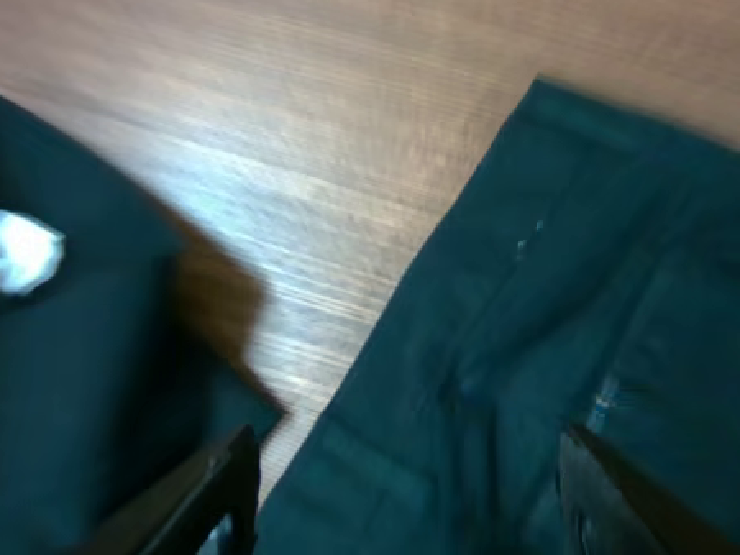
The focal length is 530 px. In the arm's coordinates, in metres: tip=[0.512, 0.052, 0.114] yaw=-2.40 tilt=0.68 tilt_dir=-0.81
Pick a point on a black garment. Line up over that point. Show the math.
Black garment: pixel (59, 393)
Where the gripper would land: (415, 411)
Offset right in the picture ≈ -0.114 m
Offset up in the picture ≈ 0.007 m
Picture right, in the arm's axes = (cos(yaw), sin(yaw)) = (cos(-2.40), sin(-2.40)) = (-0.737, -0.675)
Picture up, in the arm's axes = (-sin(yaw), cos(yaw)) = (0.675, -0.737)
Move = offset right · picture right + offset up · picture up = -0.114 · (-0.737, -0.675) + 0.007 · (0.675, -0.737) = (0.089, 0.072) m
New position = tip + move = (0.512, 0.052) + (0.089, 0.072) = (0.601, 0.124) m
Length of the move = √(0.089² + 0.072²) = 0.114 m
Lined up already (within 0.02 m)? 0.114 ≥ 0.02, so no
